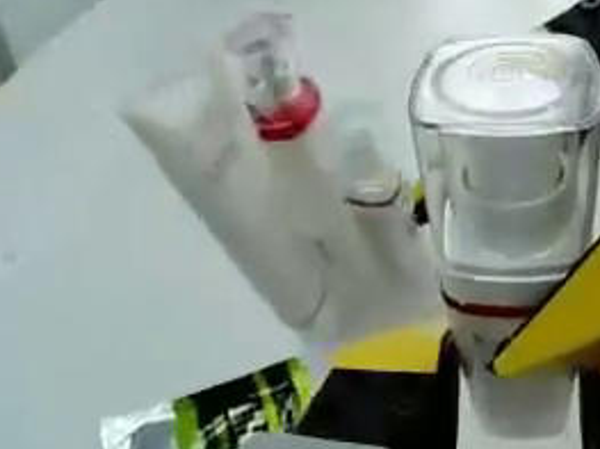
Is it the spot at (550, 231) or the spot at (425, 313) that's closer to the camera?

I'd say the spot at (550, 231).

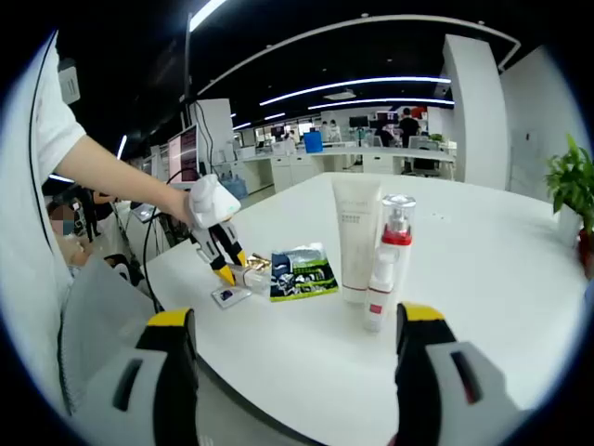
Is it the spot at (382, 374) or the spot at (441, 130) that's closer to the camera?

I'd say the spot at (382, 374).

